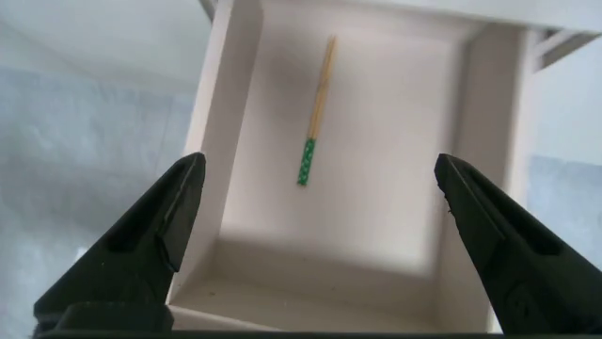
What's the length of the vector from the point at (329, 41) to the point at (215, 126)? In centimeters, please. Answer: 21.9
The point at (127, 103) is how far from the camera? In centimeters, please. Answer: 87.7
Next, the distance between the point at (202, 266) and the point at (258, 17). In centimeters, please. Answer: 34.8
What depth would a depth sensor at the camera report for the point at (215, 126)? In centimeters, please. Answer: 35.9
